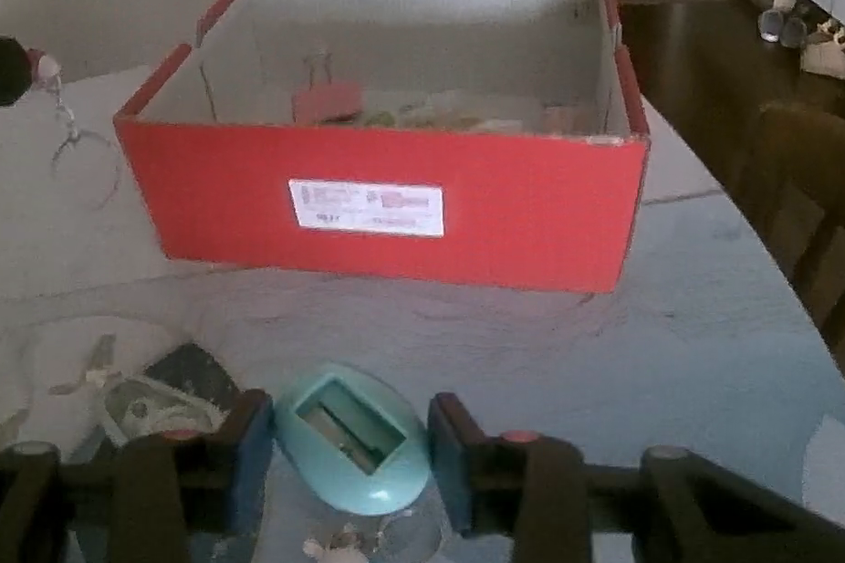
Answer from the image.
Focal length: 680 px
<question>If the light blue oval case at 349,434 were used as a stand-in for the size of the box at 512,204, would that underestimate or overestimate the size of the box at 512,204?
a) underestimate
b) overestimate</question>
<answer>a</answer>
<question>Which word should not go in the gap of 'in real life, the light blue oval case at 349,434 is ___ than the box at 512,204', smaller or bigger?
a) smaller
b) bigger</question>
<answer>b</answer>
